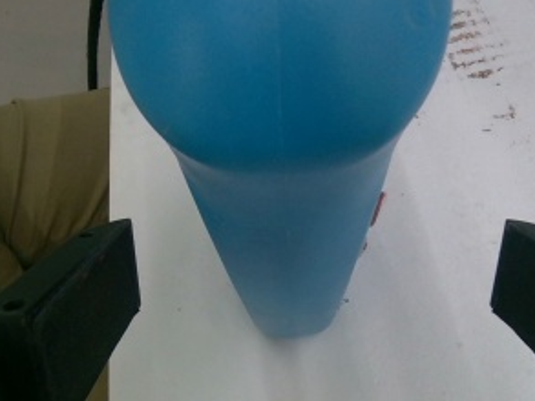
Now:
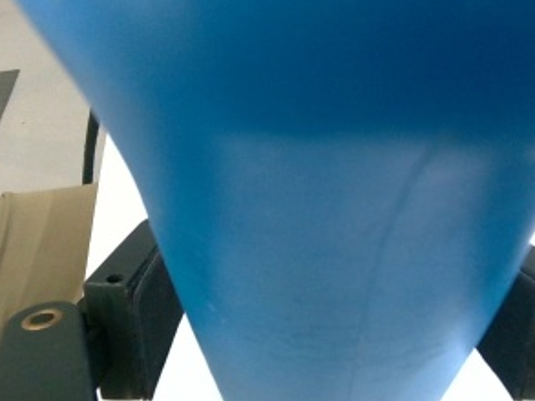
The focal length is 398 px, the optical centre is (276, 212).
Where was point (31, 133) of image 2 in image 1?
[19, 25]
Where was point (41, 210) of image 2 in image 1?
[52, 117]
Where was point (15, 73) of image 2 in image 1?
out of view
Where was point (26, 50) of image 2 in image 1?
out of view
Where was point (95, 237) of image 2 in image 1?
[114, 148]
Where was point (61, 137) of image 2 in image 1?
[51, 30]
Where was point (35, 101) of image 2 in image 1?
out of view
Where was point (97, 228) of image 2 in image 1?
[114, 140]
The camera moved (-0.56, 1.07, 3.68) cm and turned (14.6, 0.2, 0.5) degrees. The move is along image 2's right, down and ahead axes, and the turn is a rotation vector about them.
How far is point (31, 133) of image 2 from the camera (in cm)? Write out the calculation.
Match in image 1: (19, 25)
Lens distortion: small
Without the rotation = (19, 25) rotated by (-14.6, -0.2, -0.5) degrees = (36, 140)
Parallax in y = 140 - 133 = 7 px, too small to triangulate
Estimated depth ≈ 136.1 cm
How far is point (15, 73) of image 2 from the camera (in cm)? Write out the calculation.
Match in image 1: out of view, so can't triangulate
Estimated depth ≈ 163.3 cm
